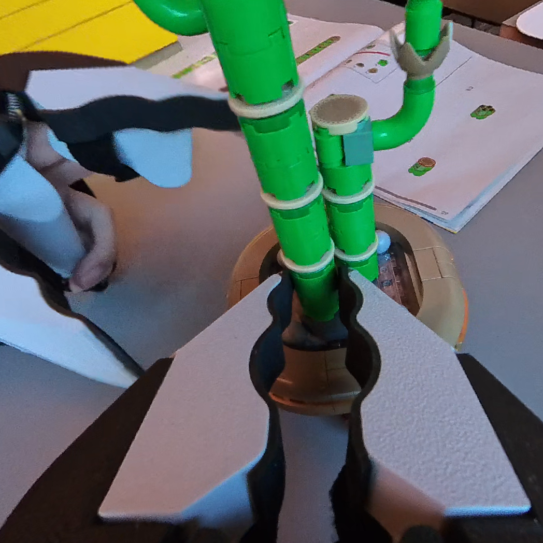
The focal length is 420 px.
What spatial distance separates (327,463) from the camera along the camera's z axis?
0.557ft

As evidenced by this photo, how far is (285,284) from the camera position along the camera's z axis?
0.127 m

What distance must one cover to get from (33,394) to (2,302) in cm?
11.8

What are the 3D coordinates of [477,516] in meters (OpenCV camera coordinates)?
(0.032, 0.037, 0.056)

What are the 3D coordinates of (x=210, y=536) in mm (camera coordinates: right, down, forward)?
(-8, 38, 58)

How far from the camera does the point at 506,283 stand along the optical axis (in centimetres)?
20.3

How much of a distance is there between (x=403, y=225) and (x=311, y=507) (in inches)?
4.88

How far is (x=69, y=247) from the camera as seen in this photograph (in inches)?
8.64

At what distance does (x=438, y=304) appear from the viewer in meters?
0.147

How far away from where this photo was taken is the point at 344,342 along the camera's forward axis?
0.150 m

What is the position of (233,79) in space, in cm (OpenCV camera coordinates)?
(-0.7, -3.9, 9.2)

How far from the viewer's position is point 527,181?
0.246 m

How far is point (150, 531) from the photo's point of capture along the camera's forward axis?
0.199ft

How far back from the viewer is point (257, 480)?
6.8 cm
